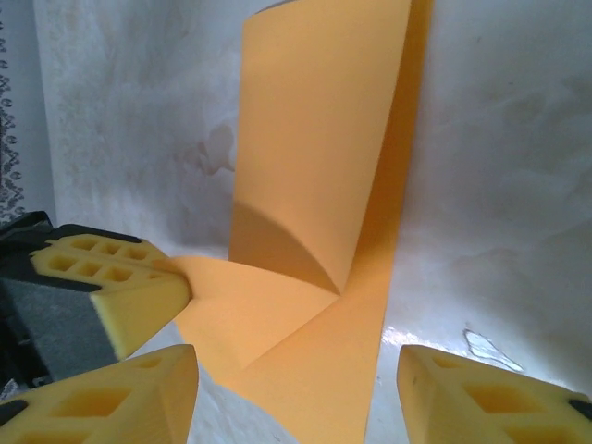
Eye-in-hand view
Seen from the wrist camera, the orange paper sheet located at (x=282, y=319) is offset from the fingertips by 0.7 centimeters left.
Depth-wise, along the approach, the orange paper sheet located at (x=282, y=319) lies in front of the fingers by 6.1 centimeters.
